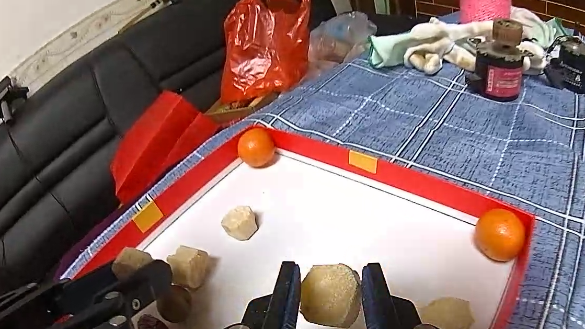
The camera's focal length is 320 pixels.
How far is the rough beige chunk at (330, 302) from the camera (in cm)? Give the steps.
Actual span ≈ 2.4 cm
Opposite edges: (330, 264), (330, 326)
Span in pixels = 326 - 264 = 62 px
Depth = focal length · actual span / span in pixels = 320 · 2.4 / 62 = 12.4 cm
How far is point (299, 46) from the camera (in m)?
0.766
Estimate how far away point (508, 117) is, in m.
0.288
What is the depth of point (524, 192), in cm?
22.2
